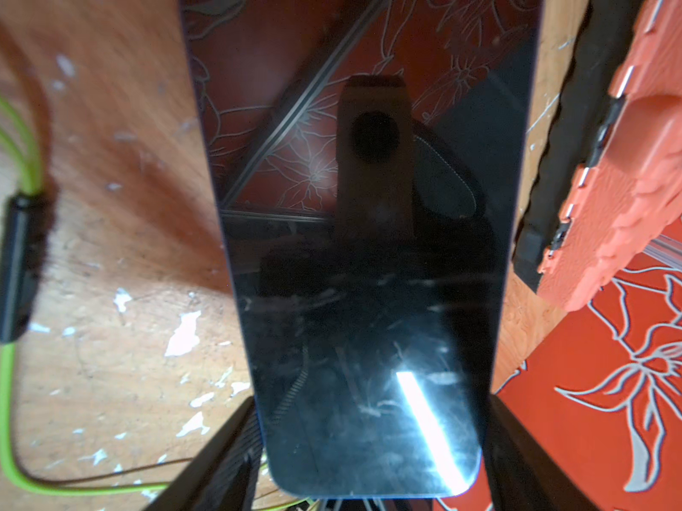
The image puts the surface at (148, 338) at a depth of 10.3cm.
Measured in 3D, the distance from the surface at (305, 441) to the surface at (31, 472) is 9.6cm.
Of the surface at (93, 432) and the surface at (588, 409), the shallower in depth is the surface at (93, 432).
Of the surface at (31, 472) and the surface at (117, 254), nearest the camera position is the surface at (117, 254).
Along the camera's viewing axis, the surface at (305, 441) is 8.9cm out.
From the surface at (117, 254) to the surface at (148, 338) it is 3.3cm.
